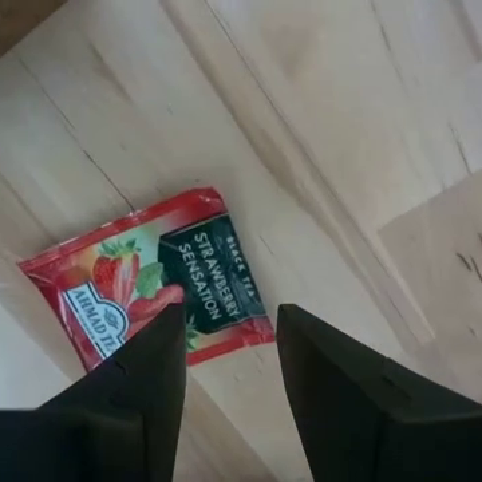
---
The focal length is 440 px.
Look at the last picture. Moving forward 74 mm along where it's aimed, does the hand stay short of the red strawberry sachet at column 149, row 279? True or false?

False

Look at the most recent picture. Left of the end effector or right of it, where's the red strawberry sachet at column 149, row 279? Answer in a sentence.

Compared with the jaws, the red strawberry sachet at column 149, row 279 is off to the left.

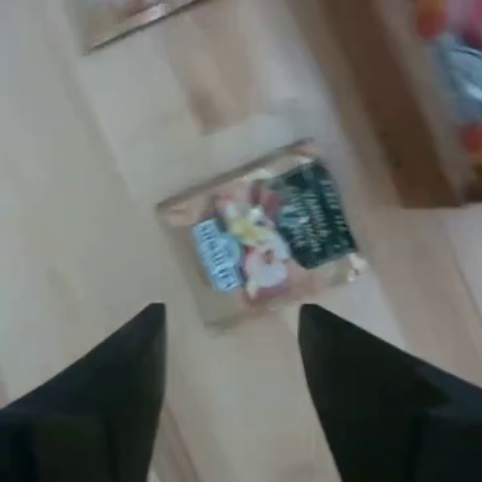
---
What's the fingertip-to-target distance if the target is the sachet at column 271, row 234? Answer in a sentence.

Measured at the fingertips, my distance to the sachet at column 271, row 234 is 89 mm.

